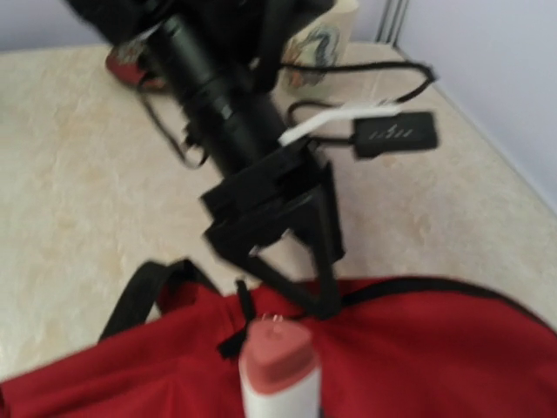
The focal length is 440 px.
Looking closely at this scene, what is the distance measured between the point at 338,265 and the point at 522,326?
185 millimetres

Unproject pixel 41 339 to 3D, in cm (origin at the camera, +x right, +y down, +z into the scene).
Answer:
(-17.9, 10.0, 31.0)

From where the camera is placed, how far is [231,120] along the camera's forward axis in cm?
26.2

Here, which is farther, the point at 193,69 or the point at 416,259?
the point at 416,259

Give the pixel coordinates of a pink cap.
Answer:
(277, 367)

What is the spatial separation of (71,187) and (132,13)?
0.248 meters

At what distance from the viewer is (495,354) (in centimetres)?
25.8

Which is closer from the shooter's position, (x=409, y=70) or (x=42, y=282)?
(x=42, y=282)

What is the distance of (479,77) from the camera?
65.0 centimetres

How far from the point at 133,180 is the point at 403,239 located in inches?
11.22

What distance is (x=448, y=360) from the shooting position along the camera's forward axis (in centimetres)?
27.1

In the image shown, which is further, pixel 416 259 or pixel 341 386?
pixel 416 259

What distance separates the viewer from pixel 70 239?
0.382 meters

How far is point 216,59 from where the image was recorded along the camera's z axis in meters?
0.259

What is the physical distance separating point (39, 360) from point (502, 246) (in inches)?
18.23

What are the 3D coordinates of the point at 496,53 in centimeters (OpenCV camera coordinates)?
(33.6, -23.5, 60.8)

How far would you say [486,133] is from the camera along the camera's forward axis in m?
0.647

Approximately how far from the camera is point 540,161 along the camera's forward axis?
1.840 ft
